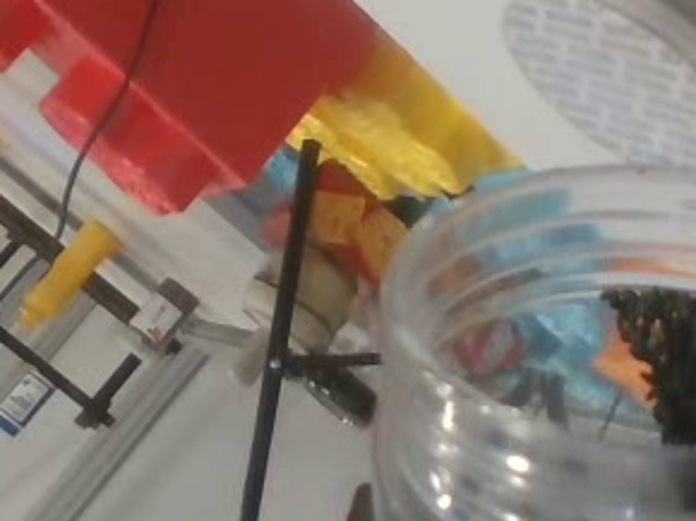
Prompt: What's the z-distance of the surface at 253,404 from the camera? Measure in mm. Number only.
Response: 2394

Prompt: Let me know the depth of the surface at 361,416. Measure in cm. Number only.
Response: 118.3

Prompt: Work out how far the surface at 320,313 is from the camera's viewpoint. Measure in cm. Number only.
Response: 117.0

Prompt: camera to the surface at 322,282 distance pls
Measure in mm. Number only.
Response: 1171

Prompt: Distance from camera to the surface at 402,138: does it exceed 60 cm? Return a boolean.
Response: True

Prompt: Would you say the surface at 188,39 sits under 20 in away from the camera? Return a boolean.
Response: False

